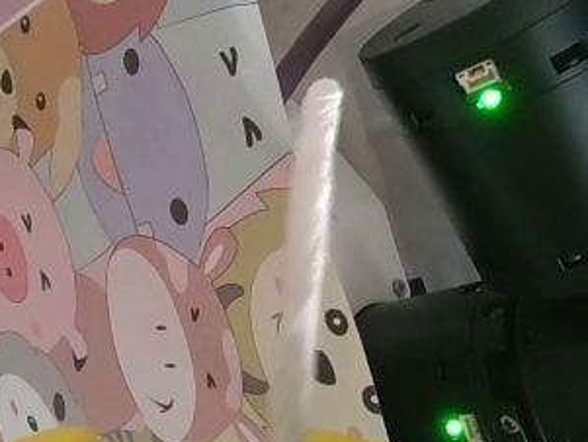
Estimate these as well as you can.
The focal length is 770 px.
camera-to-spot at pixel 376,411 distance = 16 centimetres.
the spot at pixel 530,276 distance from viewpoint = 16 centimetres.
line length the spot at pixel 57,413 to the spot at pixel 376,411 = 11 centimetres.
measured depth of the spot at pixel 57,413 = 22 centimetres.
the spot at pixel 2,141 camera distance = 21 centimetres.
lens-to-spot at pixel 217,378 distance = 18 centimetres.
